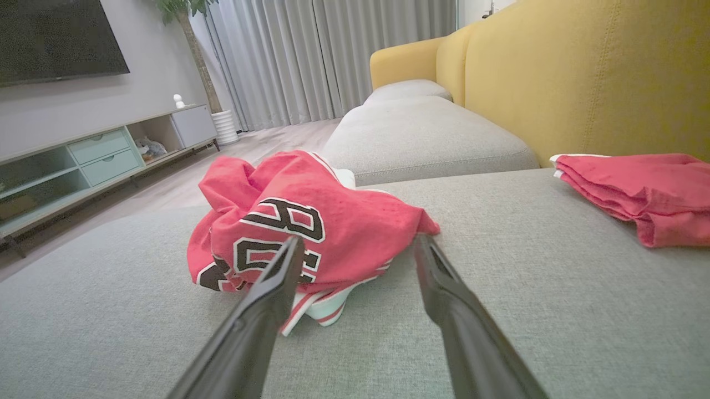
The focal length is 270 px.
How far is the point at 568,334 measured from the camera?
18.1cm

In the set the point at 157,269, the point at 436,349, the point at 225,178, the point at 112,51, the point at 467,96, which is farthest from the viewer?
the point at 112,51

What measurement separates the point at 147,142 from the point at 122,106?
14.59 inches

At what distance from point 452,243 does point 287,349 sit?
0.181 metres

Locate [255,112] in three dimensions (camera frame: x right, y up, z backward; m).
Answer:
(-1.386, 1.513, -3.781)

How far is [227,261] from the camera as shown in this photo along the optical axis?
7.27 inches

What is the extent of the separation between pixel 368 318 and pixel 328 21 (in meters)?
3.830

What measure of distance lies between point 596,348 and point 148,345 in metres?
0.339

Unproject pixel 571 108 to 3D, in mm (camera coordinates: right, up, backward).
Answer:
(425, 224, -525)

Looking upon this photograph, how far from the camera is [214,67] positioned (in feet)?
11.520

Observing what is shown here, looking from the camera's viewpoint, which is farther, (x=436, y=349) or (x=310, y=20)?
(x=310, y=20)

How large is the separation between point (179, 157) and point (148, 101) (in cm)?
63.1

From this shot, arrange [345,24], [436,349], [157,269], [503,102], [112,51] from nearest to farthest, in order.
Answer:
[436,349], [157,269], [503,102], [112,51], [345,24]

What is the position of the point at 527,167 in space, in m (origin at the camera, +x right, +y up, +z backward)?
(0.390, 0.123, -0.615)

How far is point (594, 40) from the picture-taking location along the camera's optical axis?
17.79 inches

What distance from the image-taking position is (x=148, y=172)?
2652 millimetres

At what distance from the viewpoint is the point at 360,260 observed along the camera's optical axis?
211mm

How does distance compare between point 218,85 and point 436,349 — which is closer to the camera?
point 436,349

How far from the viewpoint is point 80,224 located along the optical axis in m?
1.701

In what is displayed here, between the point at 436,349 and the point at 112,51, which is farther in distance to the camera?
the point at 112,51

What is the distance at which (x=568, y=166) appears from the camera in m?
0.322

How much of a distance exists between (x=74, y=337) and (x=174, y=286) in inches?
3.85

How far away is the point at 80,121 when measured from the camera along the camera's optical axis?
197.5 centimetres
